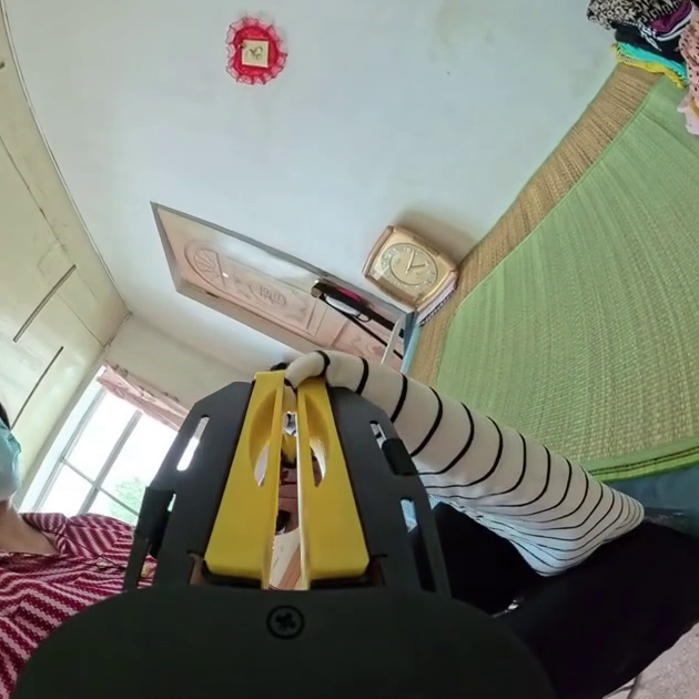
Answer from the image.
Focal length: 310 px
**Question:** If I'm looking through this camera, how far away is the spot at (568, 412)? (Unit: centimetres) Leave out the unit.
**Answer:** 39.3

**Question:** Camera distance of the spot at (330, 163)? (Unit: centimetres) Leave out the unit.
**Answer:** 98.6

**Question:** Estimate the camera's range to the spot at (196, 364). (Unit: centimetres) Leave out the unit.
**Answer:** 270.6

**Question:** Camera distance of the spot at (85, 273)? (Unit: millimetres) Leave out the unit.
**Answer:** 1865

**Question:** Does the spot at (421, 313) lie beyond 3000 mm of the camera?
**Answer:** no

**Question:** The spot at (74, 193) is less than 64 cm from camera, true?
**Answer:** no

